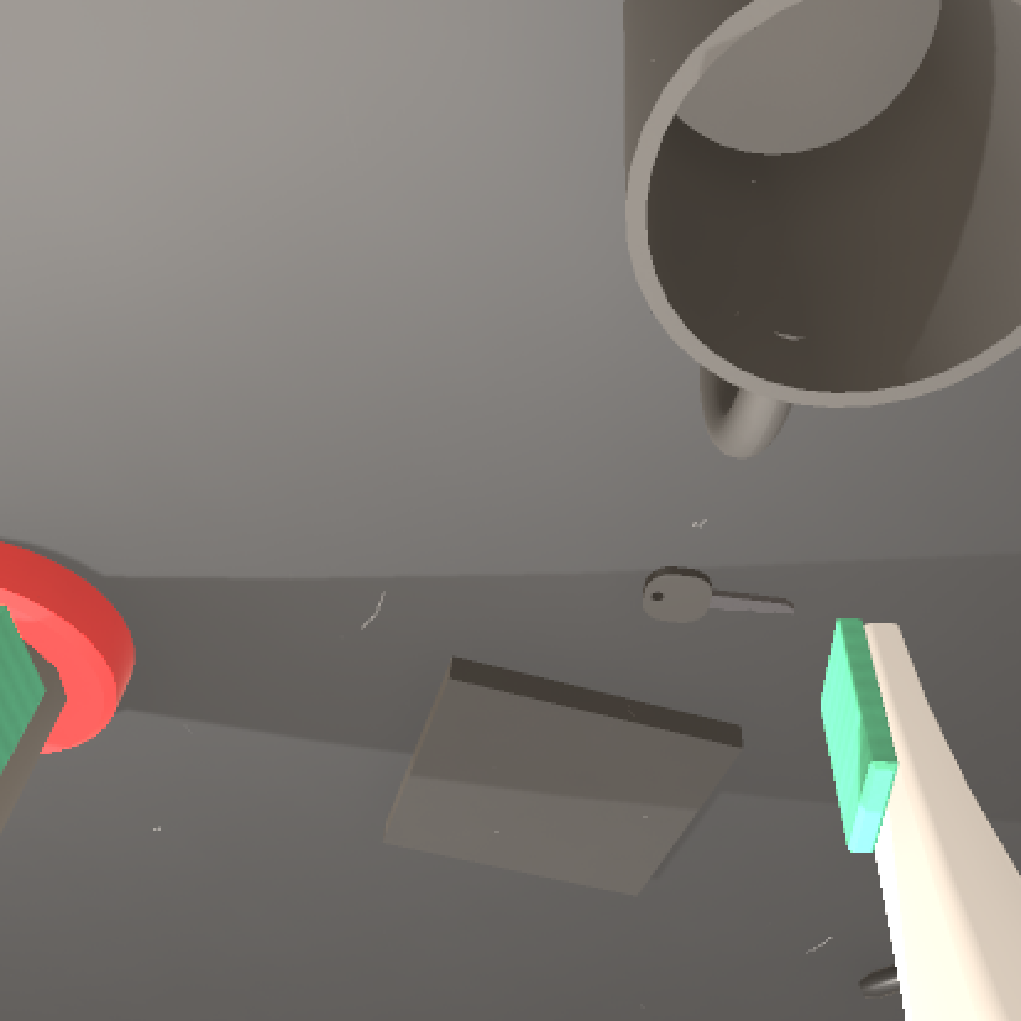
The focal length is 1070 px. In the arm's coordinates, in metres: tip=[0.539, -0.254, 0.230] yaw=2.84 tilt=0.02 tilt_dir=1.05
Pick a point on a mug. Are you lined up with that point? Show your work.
Mug: pixel (851, 134)
Where the gripper would land: (530, 79)
Offset right in the image ≈ 0.073 m
Offset up in the image ≈ -0.011 m
Image right, in the arm's axes = (cos(yaw), sin(yaw)) = (cos(2.84), sin(2.84)) = (-0.955, 0.297)
Image up, in the arm's axes = (-sin(yaw), cos(yaw)) = (-0.297, -0.955)
Move = offset right × image right + offset up × image up = 0.073 × (-0.955, 0.297) + (-0.011) × (-0.297, -0.955) = (-0.066, 0.032) m
Goal = tip + move = (0.539, -0.254) + (-0.066, 0.032) = (0.473, -0.222) m
Length of the move = √((-0.066)² + 0.032²) = 0.073 m
Lined up (within 0.02 m)? 0.073 ≥ 0.02, so no
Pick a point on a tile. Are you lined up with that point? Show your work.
Tile: pixel (554, 777)
Where the gripper would land: (530, 79)
Offset right in the image ≈ 0.001 m
Offset up in the image ≈ -0.254 m
Image right, in the arm's axes = (cos(yaw), sin(yaw)) = (cos(2.84), sin(2.84)) = (-0.955, 0.297)
Image up, in the arm's axes = (-sin(yaw), cos(yaw)) = (-0.297, -0.955)
Move = offset right × image right + offset up × image up = 0.001 × (-0.955, 0.297) + (-0.254) × (-0.297, -0.955) = (0.074, 0.243) m
Goal = tip + move = (0.539, -0.254) + (0.074, 0.243) = (0.613, -0.011) m
Length of the move = √(0.074² + 0.243²) = 0.254 m
Lined up (within 0.02 m)? 0.254 ≥ 0.02, so no
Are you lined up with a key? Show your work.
Key: pixel (695, 597)
Where the gripper would land: (530, 79)
Offset right in the image ≈ 0.047 m
Offset up in the image ≈ -0.164 m
Image right, in the arm's axes = (cos(yaw), sin(yaw)) = (cos(2.84), sin(2.84)) = (-0.955, 0.297)
Image up, in the arm's axes = (-sin(yaw), cos(yaw)) = (-0.297, -0.955)
Move = offset right × image right + offset up × image up = 0.047 × (-0.955, 0.297) + (-0.164) × (-0.297, -0.955) = (0.004, 0.171) m
Goal = tip + move = (0.539, -0.254) + (0.004, 0.171) = (0.543, -0.083) m
Length of the move = √(0.004² + 0.171²) = 0.171 m
Lined up (within 0.02 m)? 0.171 ≥ 0.02, so no
